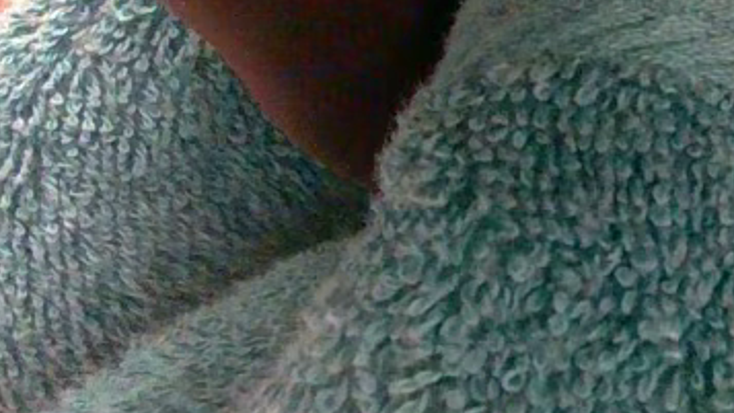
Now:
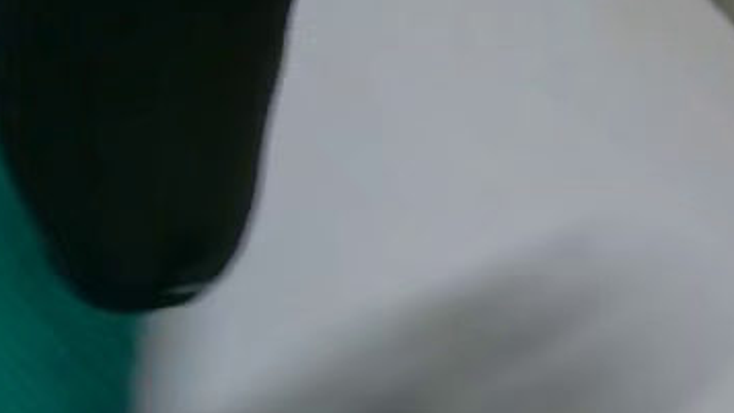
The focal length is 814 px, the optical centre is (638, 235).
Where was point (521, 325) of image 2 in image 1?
out of view
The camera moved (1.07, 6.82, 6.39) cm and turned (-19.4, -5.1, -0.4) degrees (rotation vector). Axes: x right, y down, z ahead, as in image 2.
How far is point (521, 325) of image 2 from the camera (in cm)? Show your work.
Match in image 1: out of view, so can't triangulate
Depth: about 31.5 cm
